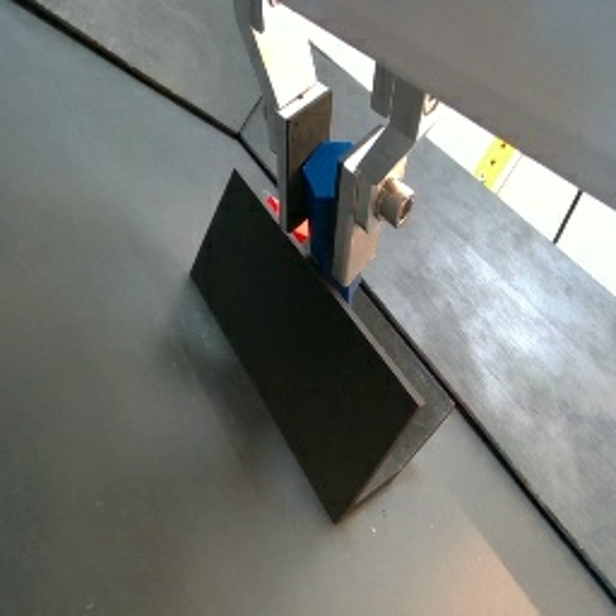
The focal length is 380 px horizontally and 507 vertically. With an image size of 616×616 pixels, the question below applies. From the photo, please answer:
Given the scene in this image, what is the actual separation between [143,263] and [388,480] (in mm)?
139

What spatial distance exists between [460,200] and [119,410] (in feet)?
1.408

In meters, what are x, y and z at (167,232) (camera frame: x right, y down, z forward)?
(-0.076, -0.033, 0.214)

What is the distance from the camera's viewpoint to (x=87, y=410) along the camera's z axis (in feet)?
0.357

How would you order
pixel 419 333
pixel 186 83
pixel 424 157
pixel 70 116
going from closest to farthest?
pixel 70 116 → pixel 419 333 → pixel 186 83 → pixel 424 157

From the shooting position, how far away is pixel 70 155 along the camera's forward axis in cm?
20.3

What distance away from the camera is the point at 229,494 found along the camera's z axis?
12.1 centimetres

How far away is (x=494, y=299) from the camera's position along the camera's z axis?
38.2cm

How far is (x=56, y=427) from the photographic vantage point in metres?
0.100

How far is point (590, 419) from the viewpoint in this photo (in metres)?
0.322

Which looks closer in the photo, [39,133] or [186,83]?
[39,133]

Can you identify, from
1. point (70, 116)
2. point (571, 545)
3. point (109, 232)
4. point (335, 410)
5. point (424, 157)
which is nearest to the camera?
point (335, 410)

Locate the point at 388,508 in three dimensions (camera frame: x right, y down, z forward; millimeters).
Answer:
(40, 68, 171)

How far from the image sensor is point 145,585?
0.088 metres

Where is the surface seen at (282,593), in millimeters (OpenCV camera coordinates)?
(-5, 62, 109)

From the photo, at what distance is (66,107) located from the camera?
0.239 metres

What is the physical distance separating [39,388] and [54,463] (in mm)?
20

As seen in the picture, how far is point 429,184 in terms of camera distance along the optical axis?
46.0 cm

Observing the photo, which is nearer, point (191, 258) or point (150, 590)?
point (150, 590)

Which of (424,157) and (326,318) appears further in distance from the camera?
(424,157)

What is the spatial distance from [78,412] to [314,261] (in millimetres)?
95

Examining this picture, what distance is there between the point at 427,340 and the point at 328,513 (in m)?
0.251

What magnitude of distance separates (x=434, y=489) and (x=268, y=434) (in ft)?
0.367
